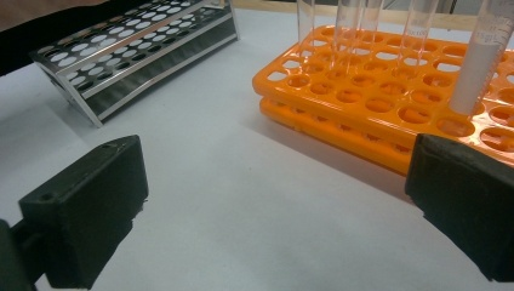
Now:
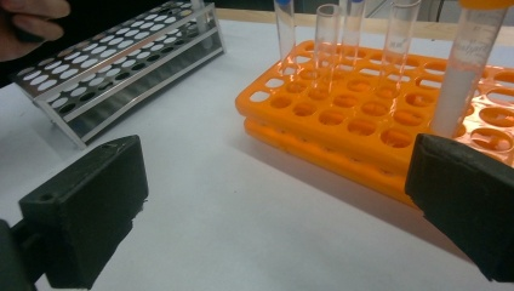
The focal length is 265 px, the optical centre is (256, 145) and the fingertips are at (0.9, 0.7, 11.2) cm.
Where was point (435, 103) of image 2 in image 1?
[453, 83]
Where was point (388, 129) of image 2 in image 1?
[406, 106]
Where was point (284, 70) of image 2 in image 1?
[301, 53]
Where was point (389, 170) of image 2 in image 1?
[407, 146]
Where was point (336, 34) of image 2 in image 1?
[355, 20]
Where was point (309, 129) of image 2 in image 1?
[327, 106]
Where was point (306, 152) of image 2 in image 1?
[321, 131]
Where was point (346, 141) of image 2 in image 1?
[363, 118]
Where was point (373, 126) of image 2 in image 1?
[392, 104]
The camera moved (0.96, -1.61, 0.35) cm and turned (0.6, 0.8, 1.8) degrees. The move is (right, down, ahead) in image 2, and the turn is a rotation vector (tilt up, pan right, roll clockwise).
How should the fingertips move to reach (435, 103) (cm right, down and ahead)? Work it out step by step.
Match in image 1: (453, 83)
Lens distortion: small
Corrected for the turn = (453, 83) rotated by (-0.6, -0.8, -1.8) degrees = (445, 81)
Parallax in y = 81 - 103 = -22 px
Pixels from centre = 81 - 145 = -64 px
Depth = (focal length × move down - pixels from centre × move ahead) / parallax = (265 × (-1.61) - (-64) × 0.35) / (-22) = (-426.65 - (-22.4)) / (-22) = -404.25 / (-22) = 18.4 cm
Right of the camera ≈ 12.6 cm
Down from the camera ≈ -2.9 cm
From the fingertips = (right, down, depth) - fingertips = (12.6, -2.9, 18.4) - (0.9, 0.7, 11.2) = (11.7, -3.6, 7.2) cm
Between the fingers? no
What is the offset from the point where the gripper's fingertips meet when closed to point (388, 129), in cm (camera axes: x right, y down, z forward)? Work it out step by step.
Match in image 1: (406, 106)
Lens distortion: small
Corrected for the turn = (406, 106) rotated by (-0.6, -0.8, -1.8) degrees = (400, 105)
Parallax in y = 105 - 129 = -24 px
Pixels from centre = 105 - 145 = -40 px
Depth = (focal length × move down - pixels from centre × move ahead) / parallax = (265 × (-1.61) - (-40) × 0.35) / (-24) = (-426.65 - (-14)) / (-24) = -412.65 / (-24) = 17.2 cm
Right of the camera = (x - centre x) × depth / focal length = (388 - 256) × 17.2 / 265 = 8.6 cm
Down from the camera = (y - centre y) × depth / focal length = (129 - 145) × 17.2 / 265 = -1.0 cm
From the fingertips = (right, down, depth) - fingertips = (8.6, -1.0, 17.2) - (0.9, 0.7, 11.2) = (7.7, -1.7, 6.0) cm
Between the fingers? no
